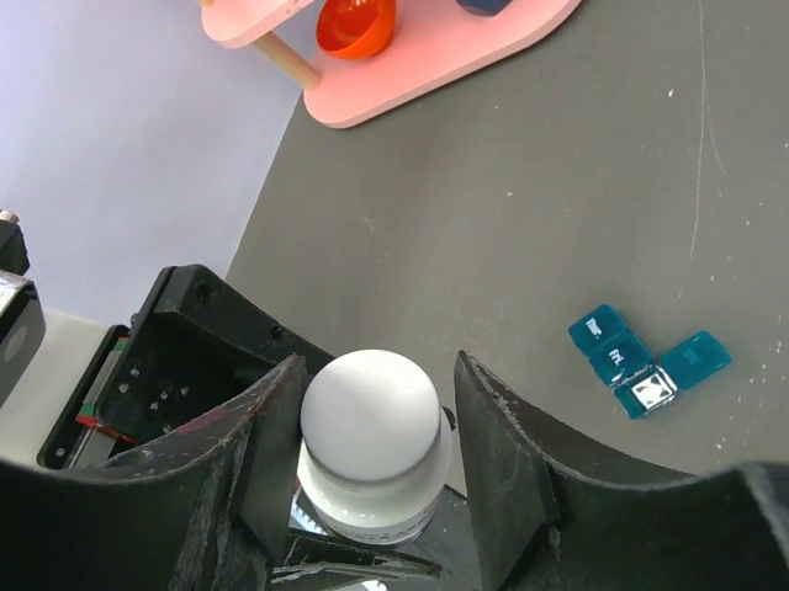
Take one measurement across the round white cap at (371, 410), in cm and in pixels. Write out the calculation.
Actual size: about 3.6 cm
Edges: (371, 350), (371, 480)
Apparent size = 480 - 350 = 130 px
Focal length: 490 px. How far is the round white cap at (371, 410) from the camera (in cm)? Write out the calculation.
Distance from the camera = focal length * actual size / apparent size = 490 * 3.6 / 130 = 13.6 cm
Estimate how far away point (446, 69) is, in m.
0.538
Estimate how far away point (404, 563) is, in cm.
17.0
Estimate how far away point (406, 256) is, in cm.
54.5
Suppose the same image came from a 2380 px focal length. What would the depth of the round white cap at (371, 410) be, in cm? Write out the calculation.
Distance from the camera = focal length * actual size / apparent size = 2380 * 3.6 / 130 = 65.9 cm
